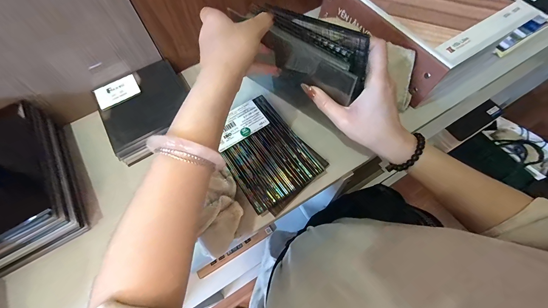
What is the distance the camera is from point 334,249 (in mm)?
299

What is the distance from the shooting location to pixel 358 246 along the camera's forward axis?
0.273 m

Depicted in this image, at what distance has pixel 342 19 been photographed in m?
0.399

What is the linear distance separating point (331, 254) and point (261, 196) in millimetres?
108

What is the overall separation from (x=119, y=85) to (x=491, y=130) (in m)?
1.578

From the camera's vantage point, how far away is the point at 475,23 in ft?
1.088

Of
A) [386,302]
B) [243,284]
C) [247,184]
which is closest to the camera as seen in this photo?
[386,302]

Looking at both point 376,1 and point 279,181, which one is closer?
point 279,181

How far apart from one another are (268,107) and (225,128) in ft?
0.225

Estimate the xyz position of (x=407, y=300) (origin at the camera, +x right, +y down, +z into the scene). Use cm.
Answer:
(9.8, 10.7, 18.2)

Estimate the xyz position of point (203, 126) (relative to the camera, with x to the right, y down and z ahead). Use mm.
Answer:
(-57, -22, 199)

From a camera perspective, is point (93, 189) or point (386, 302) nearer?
point (386, 302)

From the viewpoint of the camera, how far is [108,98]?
0.348 meters

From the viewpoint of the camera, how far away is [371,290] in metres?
0.208

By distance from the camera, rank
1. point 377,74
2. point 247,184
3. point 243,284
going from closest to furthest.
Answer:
point 377,74 < point 247,184 < point 243,284

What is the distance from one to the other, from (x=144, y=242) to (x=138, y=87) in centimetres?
26.5

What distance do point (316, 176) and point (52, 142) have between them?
36.1cm

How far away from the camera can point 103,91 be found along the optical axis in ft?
1.165

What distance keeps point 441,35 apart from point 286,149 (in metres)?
0.250

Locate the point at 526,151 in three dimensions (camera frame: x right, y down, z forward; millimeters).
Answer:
(1108, -12, 1107)

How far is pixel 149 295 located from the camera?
0.526 ft

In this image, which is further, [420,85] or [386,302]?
[420,85]

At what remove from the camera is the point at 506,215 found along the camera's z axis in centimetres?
28.8
